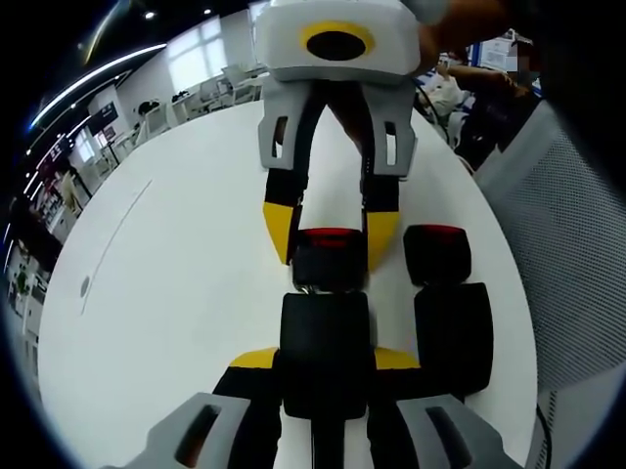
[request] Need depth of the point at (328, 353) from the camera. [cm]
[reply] It's 10.0 cm away.
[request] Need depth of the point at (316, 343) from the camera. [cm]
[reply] It's 10.3 cm away.
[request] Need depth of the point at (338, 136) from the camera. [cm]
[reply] It's 29.5 cm away.
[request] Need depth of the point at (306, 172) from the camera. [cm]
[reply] It's 14.2 cm away.
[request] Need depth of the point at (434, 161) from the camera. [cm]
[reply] It's 24.9 cm away.
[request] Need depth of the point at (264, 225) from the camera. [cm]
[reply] It's 19.7 cm away.
